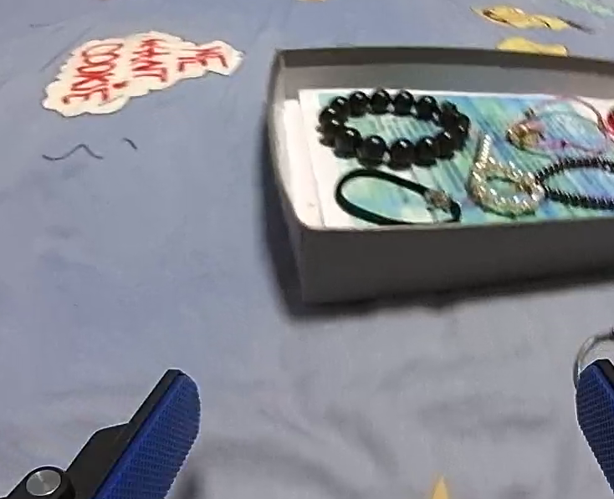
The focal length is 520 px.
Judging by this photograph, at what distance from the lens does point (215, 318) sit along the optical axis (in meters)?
0.192

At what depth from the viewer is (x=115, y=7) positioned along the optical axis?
1.660 feet

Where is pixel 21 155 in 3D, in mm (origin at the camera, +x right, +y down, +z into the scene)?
(-175, -54, 275)

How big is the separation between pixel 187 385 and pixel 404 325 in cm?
9.6

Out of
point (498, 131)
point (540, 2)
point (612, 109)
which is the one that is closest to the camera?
point (498, 131)

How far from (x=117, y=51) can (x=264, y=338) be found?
0.322 meters

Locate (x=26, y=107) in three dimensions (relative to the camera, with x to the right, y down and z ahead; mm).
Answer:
(-204, -97, 320)

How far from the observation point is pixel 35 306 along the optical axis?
19.1 cm

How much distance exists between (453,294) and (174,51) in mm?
316

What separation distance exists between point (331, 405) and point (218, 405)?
37 mm

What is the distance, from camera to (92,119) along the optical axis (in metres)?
0.307

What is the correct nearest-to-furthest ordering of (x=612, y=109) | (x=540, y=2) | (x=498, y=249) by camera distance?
1. (x=498, y=249)
2. (x=612, y=109)
3. (x=540, y=2)

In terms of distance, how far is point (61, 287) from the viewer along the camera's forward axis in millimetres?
199

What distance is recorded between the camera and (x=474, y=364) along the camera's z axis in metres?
0.172

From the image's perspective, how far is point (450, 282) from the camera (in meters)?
0.195

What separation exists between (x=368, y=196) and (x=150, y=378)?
13.4 centimetres

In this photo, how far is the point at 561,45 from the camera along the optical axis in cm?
45.6

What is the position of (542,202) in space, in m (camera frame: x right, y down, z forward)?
(0.122, -0.024, 0.247)

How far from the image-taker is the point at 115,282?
0.205 meters

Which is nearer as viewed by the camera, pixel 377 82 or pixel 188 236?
pixel 188 236

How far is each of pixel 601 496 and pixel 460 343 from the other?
0.075 metres

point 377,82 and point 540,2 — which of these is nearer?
point 377,82

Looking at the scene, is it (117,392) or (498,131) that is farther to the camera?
(498,131)
